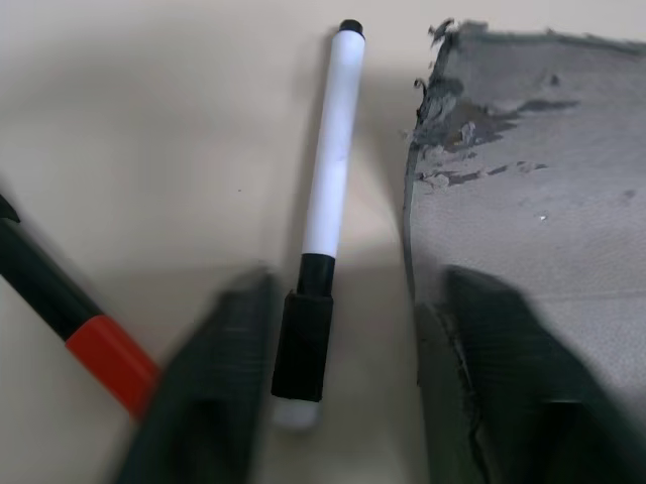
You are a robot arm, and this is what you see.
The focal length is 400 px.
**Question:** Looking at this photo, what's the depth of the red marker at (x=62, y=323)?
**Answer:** ~9.5 cm.

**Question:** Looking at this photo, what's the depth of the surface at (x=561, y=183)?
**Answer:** ~11.6 cm.

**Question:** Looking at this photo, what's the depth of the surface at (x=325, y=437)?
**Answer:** ~9.5 cm.

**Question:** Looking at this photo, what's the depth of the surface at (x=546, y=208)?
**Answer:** ~11.5 cm.

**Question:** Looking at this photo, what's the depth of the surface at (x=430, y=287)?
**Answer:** ~10.7 cm.

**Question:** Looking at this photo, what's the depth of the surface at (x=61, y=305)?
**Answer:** ~9.6 cm.

